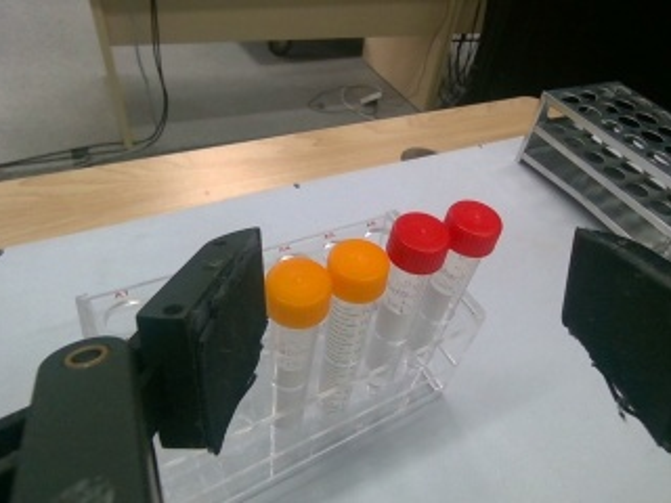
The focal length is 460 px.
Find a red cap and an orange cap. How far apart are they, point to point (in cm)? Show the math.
Red cap: pixel (420, 235), depth ≈ 15.5 cm
Orange cap: pixel (296, 281), depth ≈ 13.9 cm
Difference in the image plane ≈ 4.2 cm
Depth difference = 15.5 - 13.9 = 1.6 cm
Distance = √(difference in the image plane² + depth difference²) = √(4.2² + 1.6²) = 4.5 cm
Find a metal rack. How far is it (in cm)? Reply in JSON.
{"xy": [602, 162], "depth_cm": 38.9}
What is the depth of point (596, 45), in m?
1.126
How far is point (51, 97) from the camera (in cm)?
163.7
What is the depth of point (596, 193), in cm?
38.9
